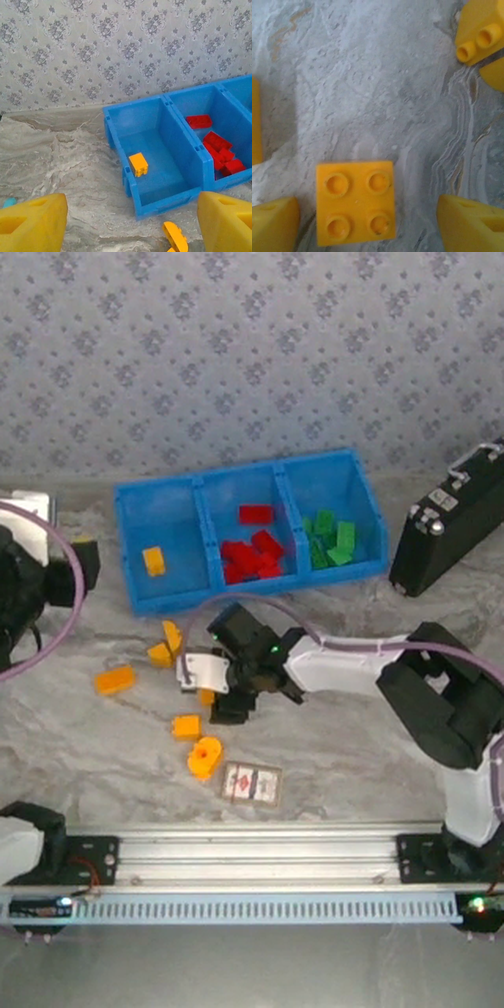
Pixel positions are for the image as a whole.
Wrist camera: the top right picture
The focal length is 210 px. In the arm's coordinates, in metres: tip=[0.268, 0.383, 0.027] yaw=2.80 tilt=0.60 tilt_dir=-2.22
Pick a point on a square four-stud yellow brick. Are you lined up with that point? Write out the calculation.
Square four-stud yellow brick: pixel (355, 204)
Spot straight below the gripper: (368, 206)
Offset right in the image ≈ -0.008 m
Offset up in the image ≈ 0.004 m
Image right, in the arm's axes = (cos(yaw), sin(yaw)) = (cos(2.80), sin(2.80)) = (-0.942, 0.335)
Image up, in the arm's axes = (-sin(yaw), cos(yaw)) = (-0.335, -0.942)
Move = offset right × image right + offset up × image up = -0.008 × (-0.942, 0.335) + 0.004 × (-0.335, -0.942) = (0.006, -0.006) m
Target = tip + move = (0.268, 0.383) + (0.006, -0.006) = (0.274, 0.377) m
Distance to move = √(0.006² + (-0.006)²) = 0.008 m
Lined up (within 0.02 m)? 0.008 < 0.02, so yes
